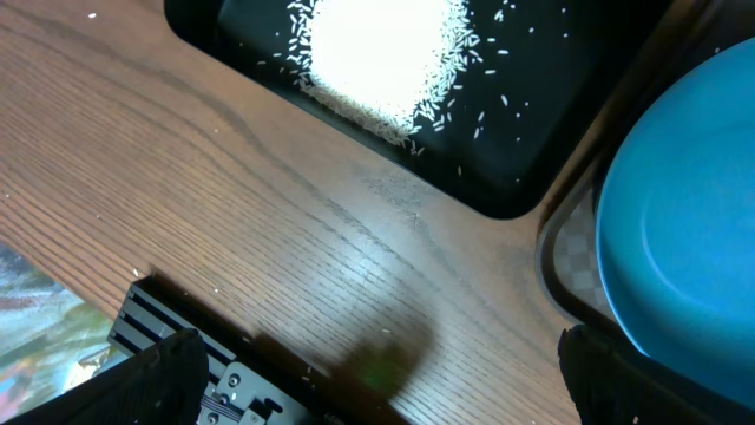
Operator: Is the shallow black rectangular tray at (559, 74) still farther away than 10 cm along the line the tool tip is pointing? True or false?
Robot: True.
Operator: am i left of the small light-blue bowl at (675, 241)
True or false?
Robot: True.
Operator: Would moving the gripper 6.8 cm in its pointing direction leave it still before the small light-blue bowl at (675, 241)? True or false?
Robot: True.
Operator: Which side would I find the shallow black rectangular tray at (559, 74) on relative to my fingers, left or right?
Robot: Right.
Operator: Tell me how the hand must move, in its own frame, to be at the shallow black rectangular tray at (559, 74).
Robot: 11.4 cm right; 4.5 cm up; 18.6 cm forward.
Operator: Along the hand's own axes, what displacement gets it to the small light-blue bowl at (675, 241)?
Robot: 18.7 cm right; 4.9 cm down; 13.7 cm forward.
